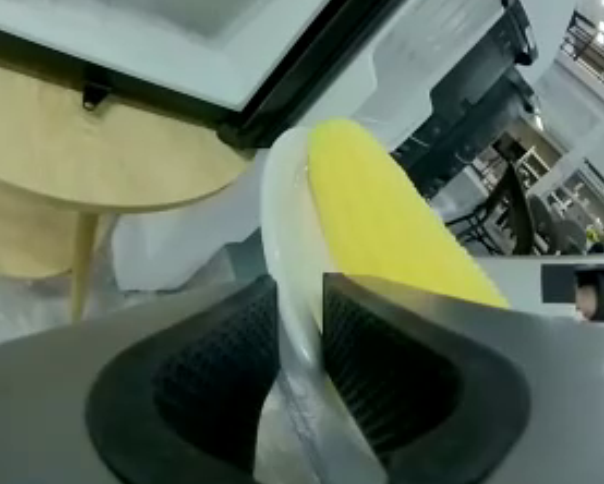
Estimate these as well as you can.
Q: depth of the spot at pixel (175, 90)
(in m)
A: It's 0.341 m away.
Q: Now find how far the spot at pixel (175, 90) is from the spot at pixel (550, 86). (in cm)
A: Around 637.8 cm, point to point.
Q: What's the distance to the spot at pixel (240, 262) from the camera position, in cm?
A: About 93.8 cm from the camera.
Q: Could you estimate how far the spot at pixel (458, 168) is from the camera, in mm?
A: Estimated at 1909 mm.
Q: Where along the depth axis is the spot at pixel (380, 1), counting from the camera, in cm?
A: It's about 28.2 cm away.
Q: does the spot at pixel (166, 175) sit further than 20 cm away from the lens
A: yes
